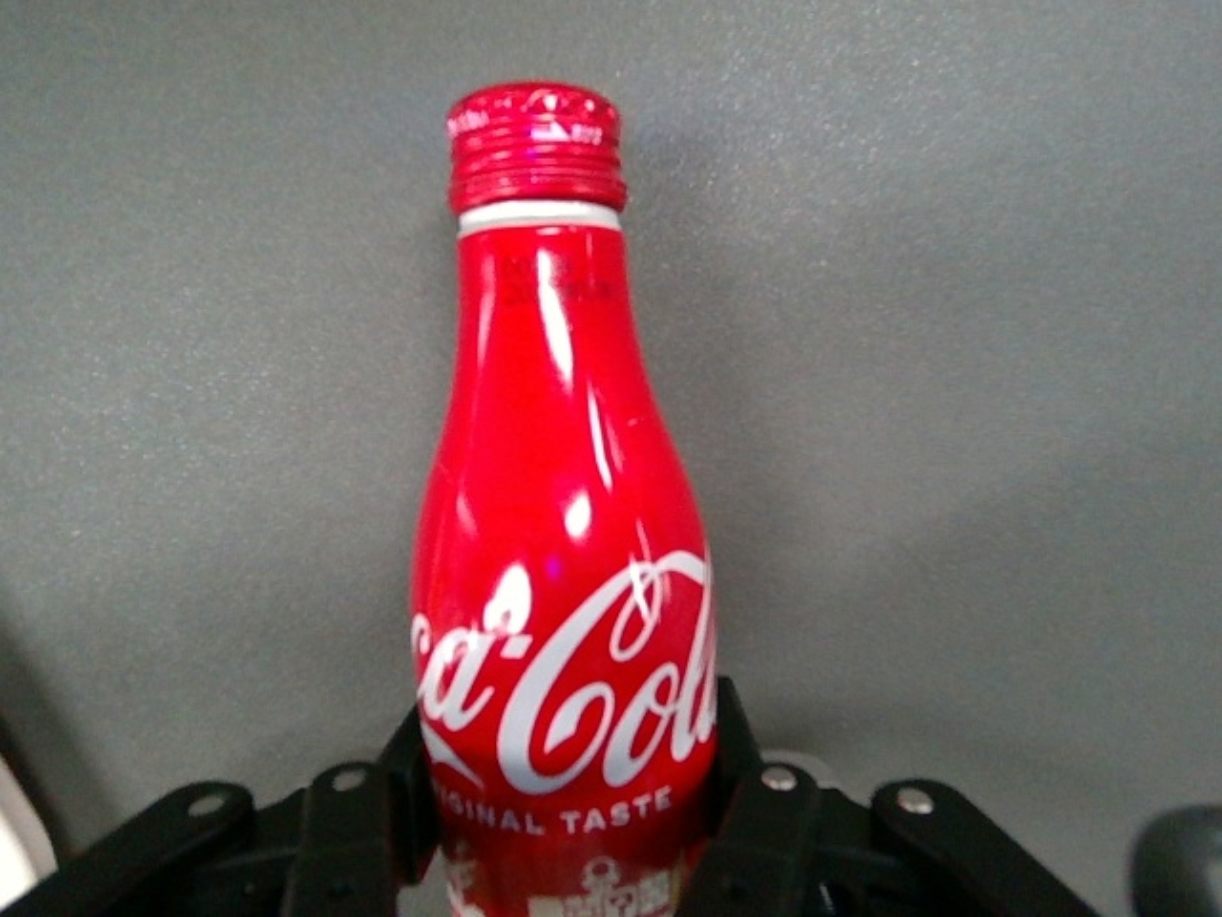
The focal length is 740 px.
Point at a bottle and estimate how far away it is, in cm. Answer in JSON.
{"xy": [562, 591], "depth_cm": 10.2}
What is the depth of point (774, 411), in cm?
15.1
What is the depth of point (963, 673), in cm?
15.8
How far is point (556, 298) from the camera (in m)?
0.107
